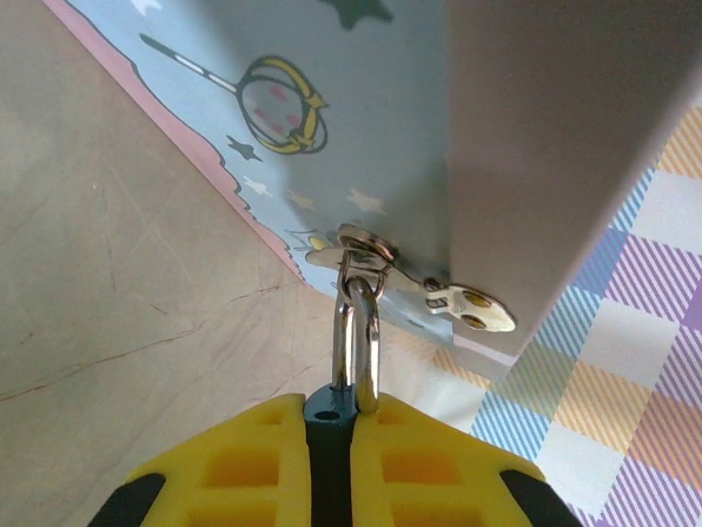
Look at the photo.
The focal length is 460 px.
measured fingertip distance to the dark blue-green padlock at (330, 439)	2.0 centimeters
